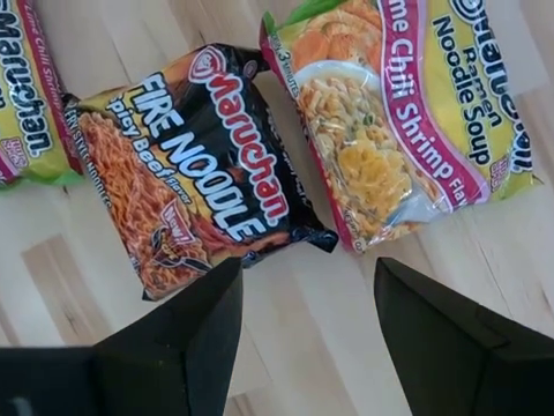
what is the distance from camera to the spot at pixel column 148, row 54 minus the distance to the spot at pixel column 451, row 26
7.0 cm.

How much more depth does the spot at pixel column 254, row 103 have than the spot at pixel column 219, row 336?
10.7 cm.

What's the distance between the spot at pixel column 148, row 54 and the spot at pixel column 28, row 175?
10.6 cm.

does the spot at pixel column 453, row 349 sit closer to the lens than the spot at pixel column 76, row 302 does
Yes or no?
Yes.

From the camera, how far is the spot at pixel column 28, row 175?
23.1 cm.

For the log: distance between the spot at pixel column 76, row 302 and the spot at pixel column 453, row 349?
26.6 cm.

